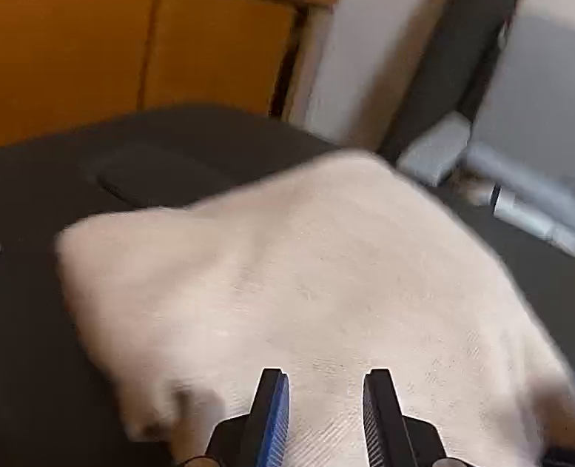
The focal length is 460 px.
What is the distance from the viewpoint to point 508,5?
0.978 m

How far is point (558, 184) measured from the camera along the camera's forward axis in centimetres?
82.2

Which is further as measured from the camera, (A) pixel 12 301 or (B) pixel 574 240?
(B) pixel 574 240

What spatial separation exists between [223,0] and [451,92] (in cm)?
59.8

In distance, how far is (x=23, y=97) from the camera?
568 millimetres

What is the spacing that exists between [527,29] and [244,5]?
676 mm

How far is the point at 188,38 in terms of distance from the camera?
81.0 cm

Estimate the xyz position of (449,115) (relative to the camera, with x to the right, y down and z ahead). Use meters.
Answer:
(0.400, -0.301, 1.065)

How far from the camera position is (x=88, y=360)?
0.673ft

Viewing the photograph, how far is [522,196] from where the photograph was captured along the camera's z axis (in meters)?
0.800

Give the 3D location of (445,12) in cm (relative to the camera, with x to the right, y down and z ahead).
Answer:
(41.4, -60.7, 107.7)

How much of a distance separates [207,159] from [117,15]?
1.339 feet

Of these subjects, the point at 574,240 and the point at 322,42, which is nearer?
the point at 574,240

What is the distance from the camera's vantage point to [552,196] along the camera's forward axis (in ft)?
2.573

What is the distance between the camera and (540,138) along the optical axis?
92.5 cm

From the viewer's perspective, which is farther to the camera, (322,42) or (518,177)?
(322,42)

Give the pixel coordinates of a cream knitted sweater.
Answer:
(323, 291)

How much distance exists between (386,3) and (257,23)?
52.8cm
